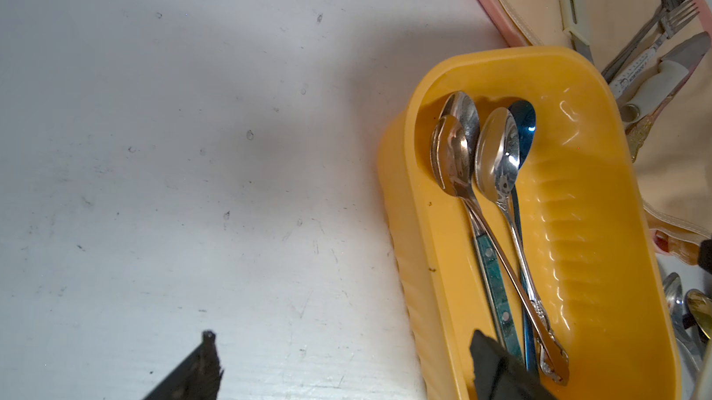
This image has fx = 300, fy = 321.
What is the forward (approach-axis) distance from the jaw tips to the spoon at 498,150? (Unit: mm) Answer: 129 millimetres
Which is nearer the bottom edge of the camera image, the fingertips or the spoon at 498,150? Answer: the fingertips
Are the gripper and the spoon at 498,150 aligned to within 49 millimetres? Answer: no
